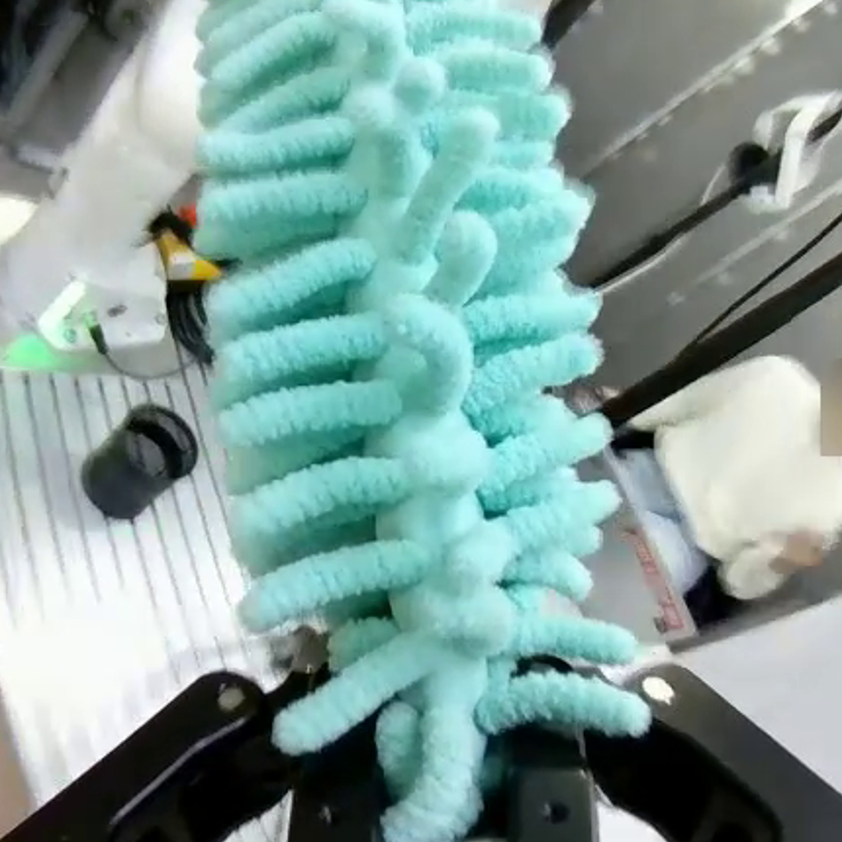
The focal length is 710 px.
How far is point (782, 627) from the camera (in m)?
0.485
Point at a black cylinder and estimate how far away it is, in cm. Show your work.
Pixel: (149, 453)
Endpoints: (112, 435), (166, 489)
Apparent size = sqrt((166 - 112)**2 + (489 - 435)**2) = 76 px
True size ~ 6.1 cm
Depth = focal length * true size / apparent size = 710 * 6.1 / 76 = 57.0 cm
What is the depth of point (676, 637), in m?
0.842
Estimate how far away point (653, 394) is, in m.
0.400
